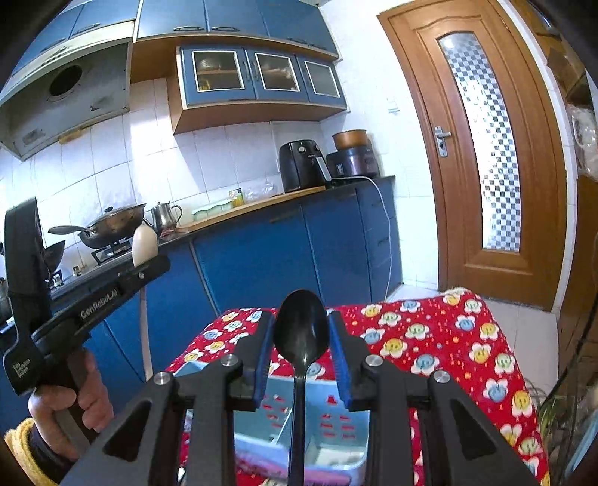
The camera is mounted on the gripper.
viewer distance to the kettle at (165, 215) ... 93.7 cm.
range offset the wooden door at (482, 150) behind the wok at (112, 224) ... 20.3 cm.
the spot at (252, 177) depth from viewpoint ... 129.6 cm.
